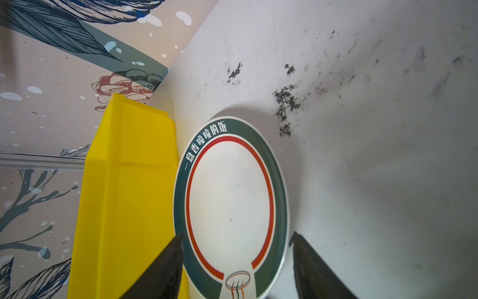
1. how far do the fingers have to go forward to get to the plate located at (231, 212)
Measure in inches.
approximately 3.0 inches
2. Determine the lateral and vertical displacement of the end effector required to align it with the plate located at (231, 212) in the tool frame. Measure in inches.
0.2 inches left, then 2.3 inches down
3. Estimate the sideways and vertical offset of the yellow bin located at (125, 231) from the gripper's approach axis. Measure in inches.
5.3 inches left, then 3.4 inches down
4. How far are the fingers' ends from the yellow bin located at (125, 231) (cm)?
approximately 17.7 centimetres
